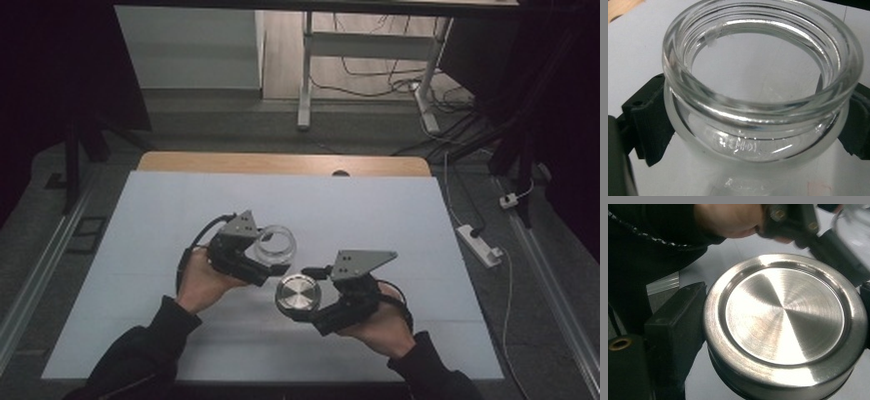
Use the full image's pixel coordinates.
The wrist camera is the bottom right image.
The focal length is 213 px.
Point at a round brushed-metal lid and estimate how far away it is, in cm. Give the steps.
Pixel: (784, 322)
Opposite edges: (704, 326), (867, 326)
Size in pixels = 867 - 704 = 163 px
Physical size ≈ 6.1 cm
Distance from the camera = focal length × physical size / size in pixels = 213 × 6.1 / 163 = 8.0 cm
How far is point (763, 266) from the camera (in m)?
0.097
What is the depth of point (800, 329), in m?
0.079
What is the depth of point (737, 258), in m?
0.367
